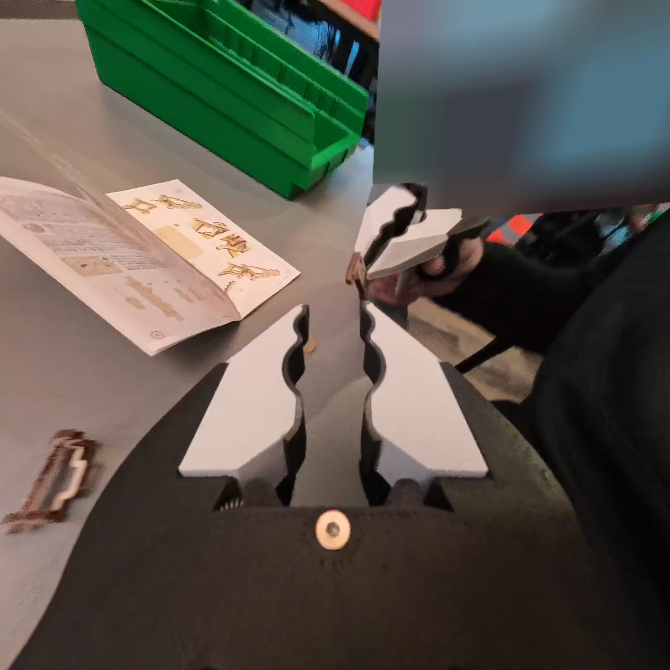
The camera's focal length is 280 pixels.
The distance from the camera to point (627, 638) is 5.1 inches.
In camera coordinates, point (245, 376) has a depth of 3.5 inches.
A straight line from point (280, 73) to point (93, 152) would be 12.2 inches long.
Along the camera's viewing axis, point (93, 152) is 10.6 inches out.
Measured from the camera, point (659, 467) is 5.6 inches away.
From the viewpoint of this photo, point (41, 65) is 12.2 inches away.
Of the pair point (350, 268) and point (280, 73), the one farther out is point (280, 73).
